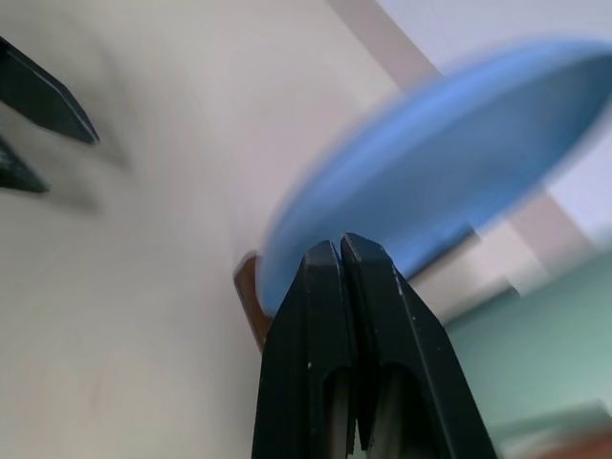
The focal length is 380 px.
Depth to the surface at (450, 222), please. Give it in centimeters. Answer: 19.5
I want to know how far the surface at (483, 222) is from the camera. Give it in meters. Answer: 0.211
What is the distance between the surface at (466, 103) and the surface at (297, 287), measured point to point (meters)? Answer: 0.058
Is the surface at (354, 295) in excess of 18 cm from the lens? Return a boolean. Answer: False
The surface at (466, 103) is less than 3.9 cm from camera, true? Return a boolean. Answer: False
